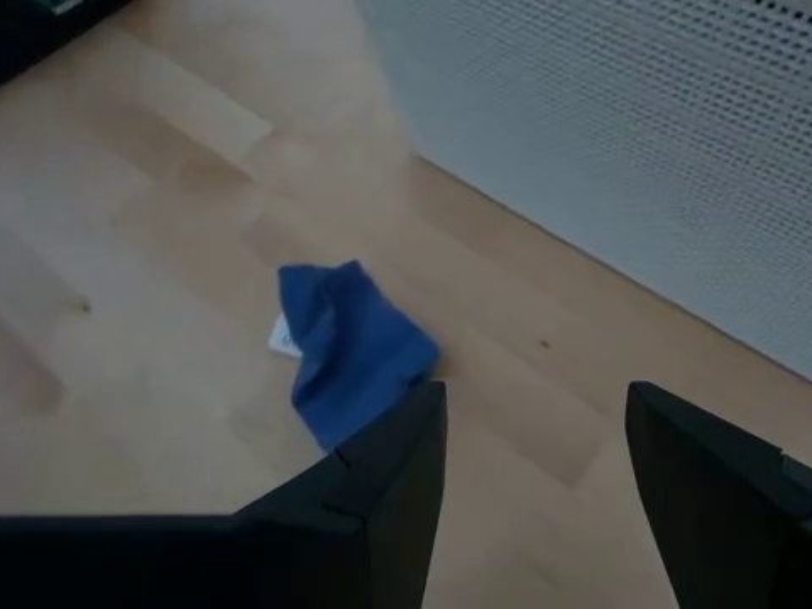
Along the approach direction, how far is the cloth located at x=369, y=352 past the fingertips? Give it in centimeters.
about 18.2 cm
How much lateral travel brings the tool tip in line with the cloth located at x=369, y=352? Give it in centimeters.
left by 7.4 cm
